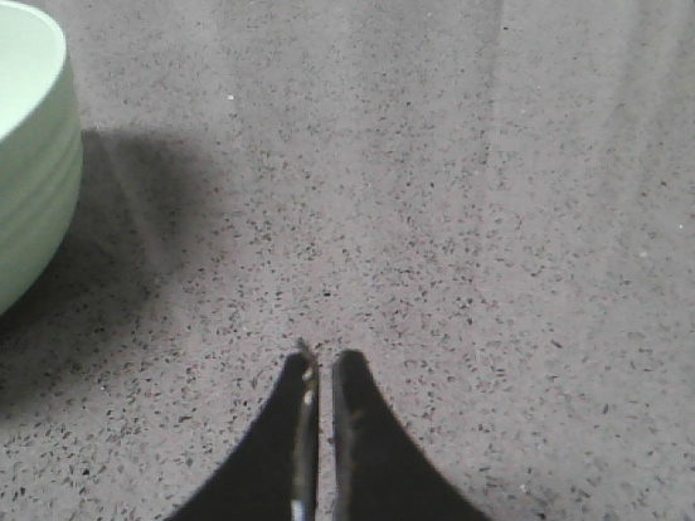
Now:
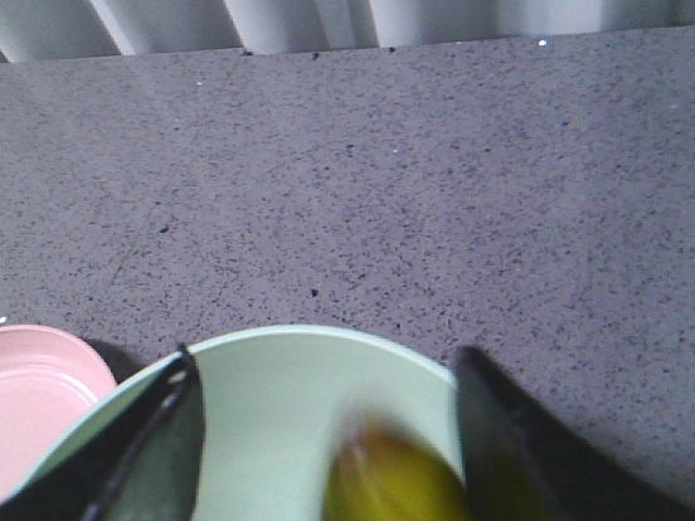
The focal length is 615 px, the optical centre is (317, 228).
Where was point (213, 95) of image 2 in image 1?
out of view
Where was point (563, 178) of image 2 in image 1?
[159, 32]
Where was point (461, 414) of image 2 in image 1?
on the gripper
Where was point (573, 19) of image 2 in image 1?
out of view
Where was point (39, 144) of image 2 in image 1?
out of view
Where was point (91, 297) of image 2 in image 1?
out of view
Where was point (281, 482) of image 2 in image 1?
out of view
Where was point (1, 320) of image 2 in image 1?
out of view
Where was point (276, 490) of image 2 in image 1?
out of view
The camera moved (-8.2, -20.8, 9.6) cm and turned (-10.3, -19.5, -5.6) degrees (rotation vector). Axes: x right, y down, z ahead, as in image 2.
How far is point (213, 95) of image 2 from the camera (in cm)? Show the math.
Match in image 1: out of view, so can't triangulate
Estimated depth ≈ 51.2 cm
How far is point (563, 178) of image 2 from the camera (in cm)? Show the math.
Match in image 1: (159, 32)
Lens distortion: small
Corrected for the turn = (159, 32) rotated by (10.3, 19.5, 5.6) degrees = (395, -98)
Disparity in y = -98 - 178 = -276 px
Pixels from centre = -98 - 228 = -326 px
Depth = (focal length × move down - pixels from centre × move ahead) / disparity = (615 × (-20.8) - (-326) × 9.6) / (-276) = (-12792 - (-3129.6)) / (-276) = -9662.4 / (-276) = 35.0 cm
